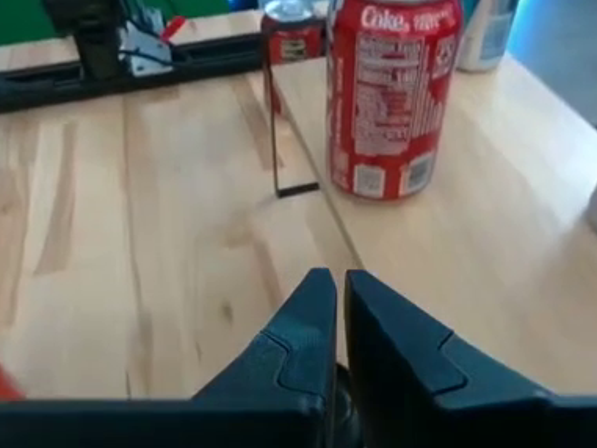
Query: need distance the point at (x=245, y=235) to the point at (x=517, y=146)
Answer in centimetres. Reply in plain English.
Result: Between the point at (x=245, y=235) and the point at (x=517, y=146), the distance is 25.7 cm.
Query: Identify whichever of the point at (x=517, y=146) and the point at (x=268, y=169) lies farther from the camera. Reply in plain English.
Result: Of the point at (x=517, y=146) and the point at (x=268, y=169), the more distant from the viewpoint is the point at (x=268, y=169).
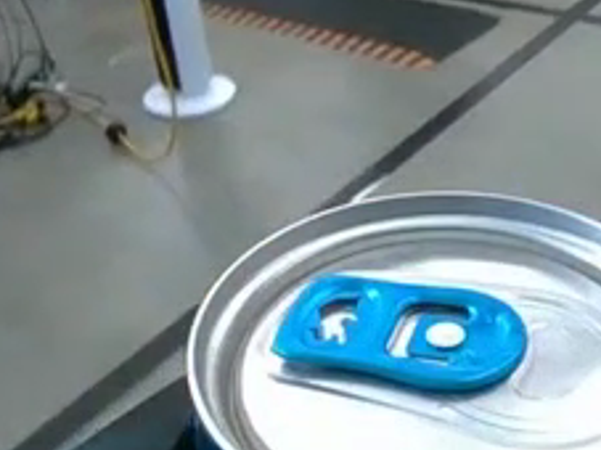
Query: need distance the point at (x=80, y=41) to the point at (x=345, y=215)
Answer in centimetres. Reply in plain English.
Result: Between the point at (x=80, y=41) and the point at (x=345, y=215), the distance is 335.0 cm.
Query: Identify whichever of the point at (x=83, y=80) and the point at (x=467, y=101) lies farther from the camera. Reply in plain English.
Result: Of the point at (x=83, y=80) and the point at (x=467, y=101), the more distant from the viewpoint is the point at (x=83, y=80).
